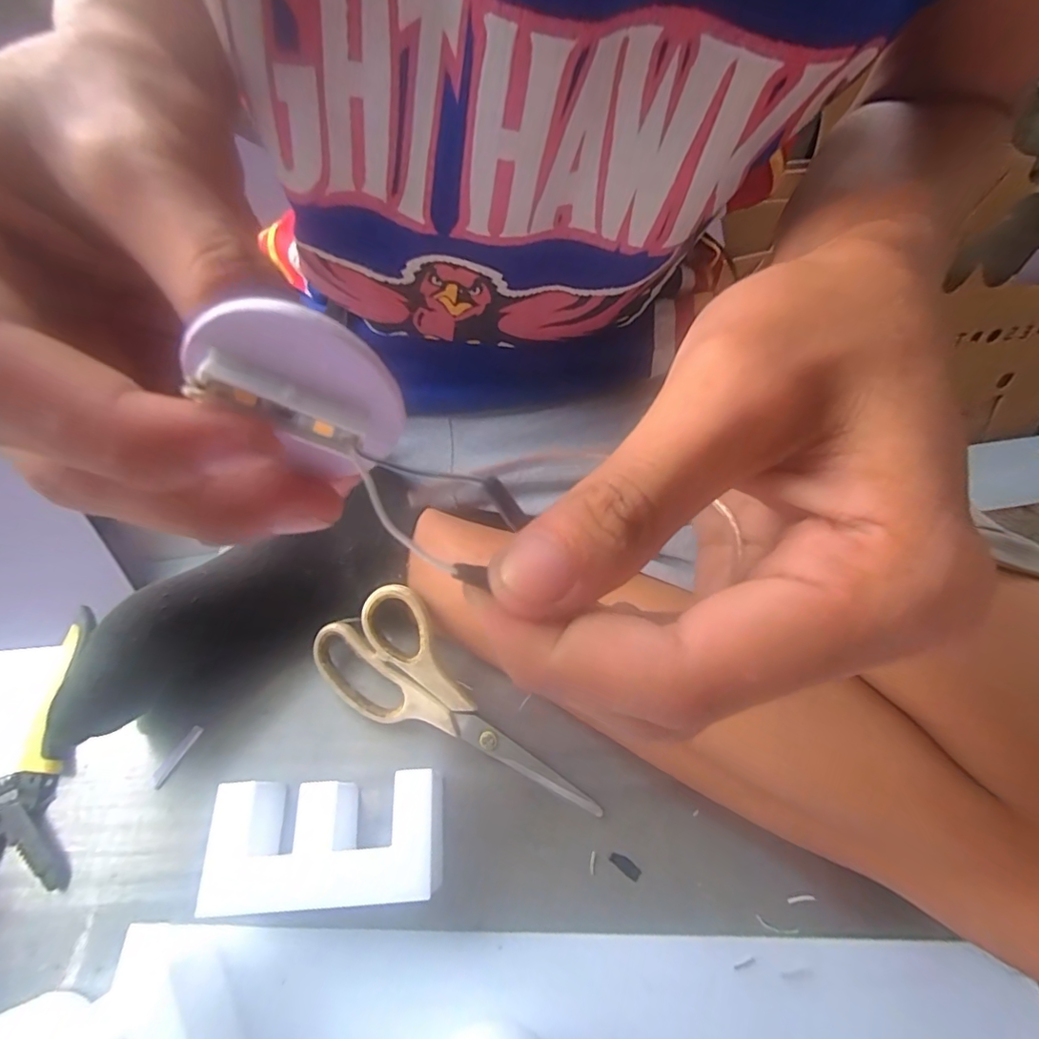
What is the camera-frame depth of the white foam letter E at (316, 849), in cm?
28.0
